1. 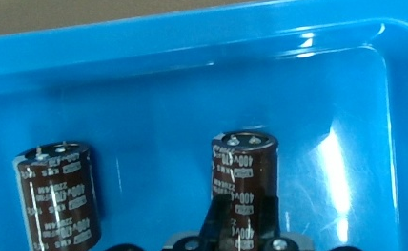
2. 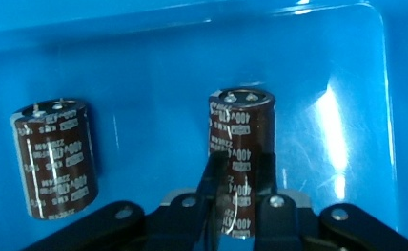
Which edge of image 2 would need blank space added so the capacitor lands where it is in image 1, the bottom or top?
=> Top
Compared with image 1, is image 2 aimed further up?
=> No
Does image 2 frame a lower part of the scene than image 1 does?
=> Yes
